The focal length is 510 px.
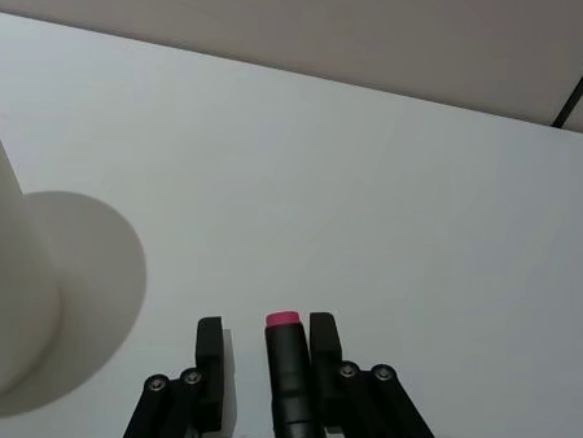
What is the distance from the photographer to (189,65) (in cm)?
27.3

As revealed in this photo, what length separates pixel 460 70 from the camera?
24.9 cm

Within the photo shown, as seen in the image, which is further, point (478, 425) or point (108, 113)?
point (108, 113)

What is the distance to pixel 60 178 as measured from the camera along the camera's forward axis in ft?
0.756

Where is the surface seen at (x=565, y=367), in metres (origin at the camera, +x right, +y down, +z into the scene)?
(0.092, 0.049, 0.180)

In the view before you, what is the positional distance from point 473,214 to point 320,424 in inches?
4.54

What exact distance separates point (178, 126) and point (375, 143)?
96 millimetres

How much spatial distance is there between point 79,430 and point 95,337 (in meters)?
0.032

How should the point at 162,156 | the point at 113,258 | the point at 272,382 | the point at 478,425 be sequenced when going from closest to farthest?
the point at 272,382, the point at 478,425, the point at 113,258, the point at 162,156

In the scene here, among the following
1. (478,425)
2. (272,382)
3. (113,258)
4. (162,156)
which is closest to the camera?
(272,382)

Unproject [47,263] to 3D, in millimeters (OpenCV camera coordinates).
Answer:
(-88, 16, 179)

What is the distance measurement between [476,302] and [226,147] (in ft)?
0.413

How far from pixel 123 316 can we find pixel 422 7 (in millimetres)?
184

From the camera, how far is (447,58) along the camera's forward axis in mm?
246

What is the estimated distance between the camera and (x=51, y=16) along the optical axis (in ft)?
0.995

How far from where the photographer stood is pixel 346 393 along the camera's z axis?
138mm

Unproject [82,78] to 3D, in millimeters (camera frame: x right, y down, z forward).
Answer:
(-115, -77, 269)

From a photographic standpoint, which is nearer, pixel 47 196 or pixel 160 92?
pixel 47 196

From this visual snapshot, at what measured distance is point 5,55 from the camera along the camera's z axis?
0.281m

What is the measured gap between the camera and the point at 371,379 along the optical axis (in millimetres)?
143

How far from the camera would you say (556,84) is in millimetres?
240

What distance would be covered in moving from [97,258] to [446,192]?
0.488ft

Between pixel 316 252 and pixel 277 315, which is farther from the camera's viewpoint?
pixel 316 252
